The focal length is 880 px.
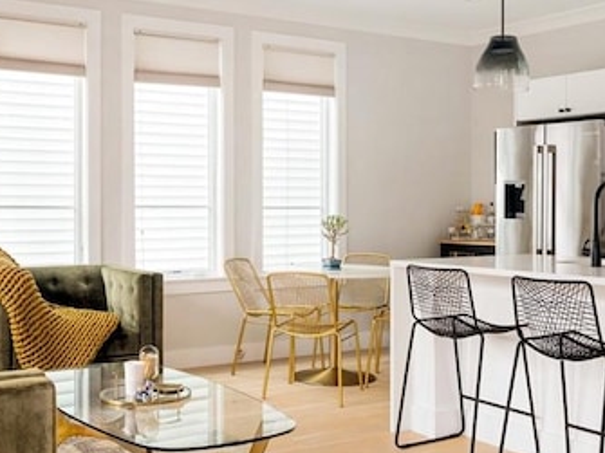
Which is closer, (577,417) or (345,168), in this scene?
(577,417)

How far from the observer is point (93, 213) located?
6.05 m

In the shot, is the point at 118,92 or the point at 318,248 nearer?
the point at 118,92

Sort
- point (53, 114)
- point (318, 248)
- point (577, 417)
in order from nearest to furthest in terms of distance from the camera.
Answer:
point (577, 417) → point (53, 114) → point (318, 248)

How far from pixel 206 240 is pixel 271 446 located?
2.52 metres

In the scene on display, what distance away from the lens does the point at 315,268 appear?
698 centimetres

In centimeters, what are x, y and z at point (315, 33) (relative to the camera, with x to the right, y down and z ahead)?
(10, -156, 715)

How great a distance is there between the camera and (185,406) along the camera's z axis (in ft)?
10.8

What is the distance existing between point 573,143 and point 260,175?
232cm

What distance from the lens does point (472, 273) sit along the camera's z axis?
14.8 feet

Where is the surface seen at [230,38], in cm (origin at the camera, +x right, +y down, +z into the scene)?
(-55, -142, 667)

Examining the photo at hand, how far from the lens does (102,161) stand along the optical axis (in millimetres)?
6088

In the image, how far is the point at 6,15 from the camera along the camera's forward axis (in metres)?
5.73

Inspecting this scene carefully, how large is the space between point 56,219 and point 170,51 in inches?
58.8

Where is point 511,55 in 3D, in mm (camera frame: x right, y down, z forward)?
(1125, -923, 4808)

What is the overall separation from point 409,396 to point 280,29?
3.37 meters

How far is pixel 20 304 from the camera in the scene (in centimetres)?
460

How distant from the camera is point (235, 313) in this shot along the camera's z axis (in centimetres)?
673

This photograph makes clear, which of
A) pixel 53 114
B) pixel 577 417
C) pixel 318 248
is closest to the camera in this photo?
pixel 577 417

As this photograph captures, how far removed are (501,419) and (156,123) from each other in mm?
3321

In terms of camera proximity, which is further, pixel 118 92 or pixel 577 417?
pixel 118 92

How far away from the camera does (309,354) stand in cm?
707

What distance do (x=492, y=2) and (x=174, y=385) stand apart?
4.53 metres
